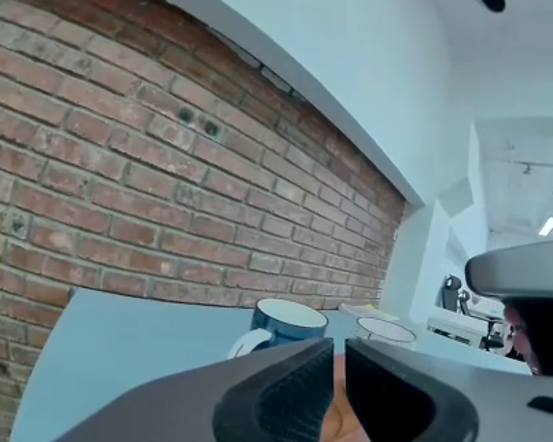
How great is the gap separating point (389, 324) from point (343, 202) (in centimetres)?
61.7

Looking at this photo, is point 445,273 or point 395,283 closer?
point 395,283

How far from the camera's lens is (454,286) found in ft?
5.689

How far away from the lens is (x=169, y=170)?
1.585 ft

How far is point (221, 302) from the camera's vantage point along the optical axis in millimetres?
565

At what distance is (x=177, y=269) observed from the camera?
506 mm

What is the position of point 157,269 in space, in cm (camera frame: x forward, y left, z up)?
(48.1, 28.7, -10.8)

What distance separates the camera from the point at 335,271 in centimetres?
79.6

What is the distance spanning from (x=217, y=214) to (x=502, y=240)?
602.3 cm

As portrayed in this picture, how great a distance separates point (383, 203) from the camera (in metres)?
0.939

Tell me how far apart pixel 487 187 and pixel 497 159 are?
95.8 centimetres

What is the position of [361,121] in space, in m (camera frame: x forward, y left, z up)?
(0.604, -0.258, 0.331)

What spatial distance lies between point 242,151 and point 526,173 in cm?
382.7

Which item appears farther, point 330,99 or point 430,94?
point 430,94

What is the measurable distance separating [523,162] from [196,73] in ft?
12.097

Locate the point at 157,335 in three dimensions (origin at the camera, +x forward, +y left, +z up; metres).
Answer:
(0.345, 0.230, -0.199)

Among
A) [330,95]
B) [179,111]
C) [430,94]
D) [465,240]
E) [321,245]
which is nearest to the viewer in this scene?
[179,111]

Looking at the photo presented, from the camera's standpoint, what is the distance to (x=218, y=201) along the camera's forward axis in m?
0.549

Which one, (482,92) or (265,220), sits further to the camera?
(482,92)

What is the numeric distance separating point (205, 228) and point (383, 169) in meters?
0.731

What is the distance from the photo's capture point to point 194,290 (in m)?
0.526

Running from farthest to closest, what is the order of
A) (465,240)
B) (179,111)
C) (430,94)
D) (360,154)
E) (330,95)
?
(465,240), (430,94), (360,154), (330,95), (179,111)

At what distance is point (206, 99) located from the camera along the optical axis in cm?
50.3
